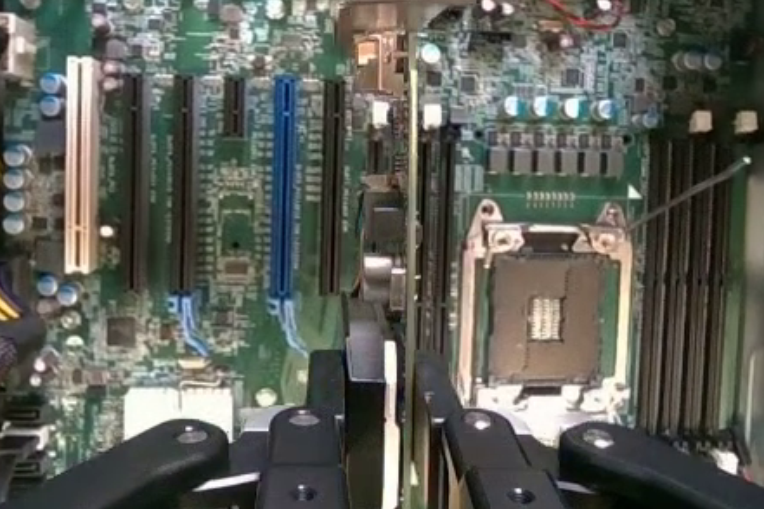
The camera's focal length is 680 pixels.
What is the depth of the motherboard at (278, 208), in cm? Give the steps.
Actual size ≈ 28.6 cm
Endpoints: (3, 224), (680, 187)
Size in the image = √((680 - 3)² + (224 - 187)²) = 678 px
Depth = focal length × actual size / size in the image = 680 × 28.6 / 678 = 28.7 cm
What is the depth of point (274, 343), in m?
0.29
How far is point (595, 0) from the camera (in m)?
0.29
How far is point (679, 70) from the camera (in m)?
0.30
